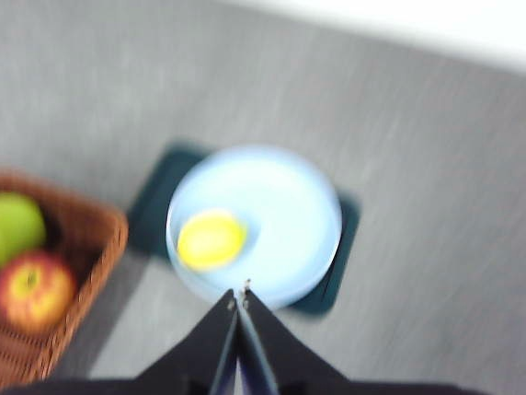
What's the actual width across the light-blue plate @ x=288, y=204? Measure in cm. 19.7 cm
How far should the jaws open to grab the lemon @ x=211, y=238? Measure in cm. 6.4 cm
Length of the straight line joining the lemon @ x=211, y=238 and the light-blue plate @ x=288, y=204? Measure in cm. 12.0 cm
